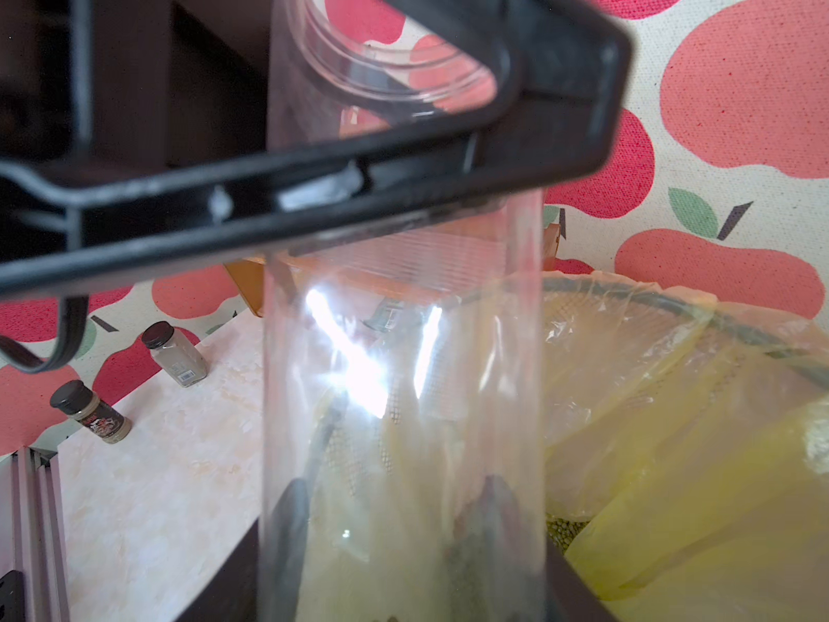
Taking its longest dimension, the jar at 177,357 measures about 11.2 cm.
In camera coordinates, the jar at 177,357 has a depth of 54.7 cm.
